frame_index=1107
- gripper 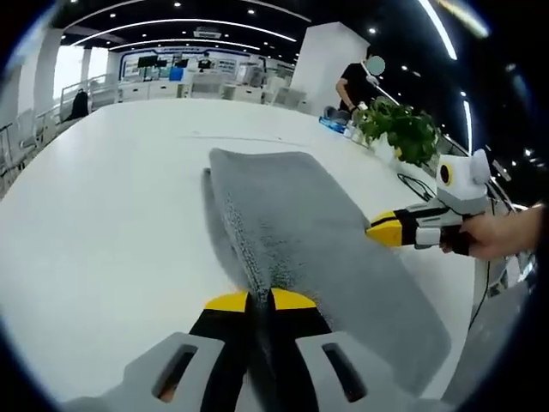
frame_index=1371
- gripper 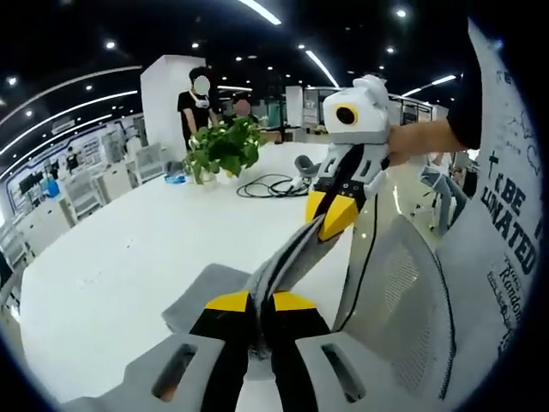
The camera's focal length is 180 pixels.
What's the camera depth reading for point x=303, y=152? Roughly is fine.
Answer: 135 cm
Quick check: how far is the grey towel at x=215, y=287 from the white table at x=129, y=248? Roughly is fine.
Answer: 35 cm
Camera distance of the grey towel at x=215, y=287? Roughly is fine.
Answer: 34 cm
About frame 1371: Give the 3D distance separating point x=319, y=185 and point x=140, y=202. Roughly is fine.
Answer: 88 cm
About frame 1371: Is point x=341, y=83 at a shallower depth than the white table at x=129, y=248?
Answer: nope
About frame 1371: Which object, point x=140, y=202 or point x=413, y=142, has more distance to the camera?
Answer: point x=140, y=202
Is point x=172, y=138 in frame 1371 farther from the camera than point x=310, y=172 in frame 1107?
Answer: yep
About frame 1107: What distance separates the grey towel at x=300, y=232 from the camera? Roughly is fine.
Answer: 16 cm
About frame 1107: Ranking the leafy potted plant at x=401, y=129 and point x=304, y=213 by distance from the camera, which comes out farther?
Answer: the leafy potted plant at x=401, y=129
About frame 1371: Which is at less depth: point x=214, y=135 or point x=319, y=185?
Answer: point x=319, y=185
